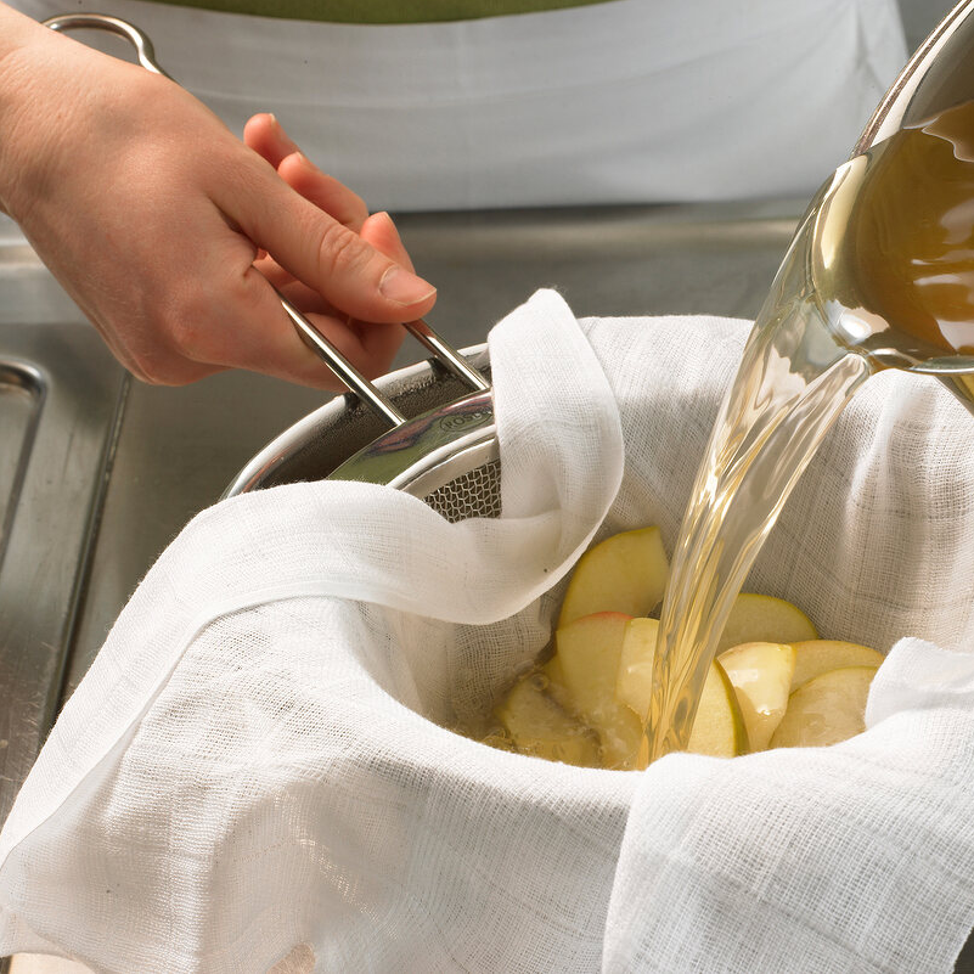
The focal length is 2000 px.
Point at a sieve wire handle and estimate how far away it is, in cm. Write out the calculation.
Location: (296, 319)
Edge pixels: (84, 13), (405, 420)
Size in the image = √((405 - 84)² + (420 - 13)²) = 518 px
Physical size ≈ 16.5 cm
Depth = focal length × physical size / size in the image = 2000 × 16.5 / 518 = 63.7 cm
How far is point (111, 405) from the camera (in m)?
0.736
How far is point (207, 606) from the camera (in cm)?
53.1
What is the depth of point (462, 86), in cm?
81.4
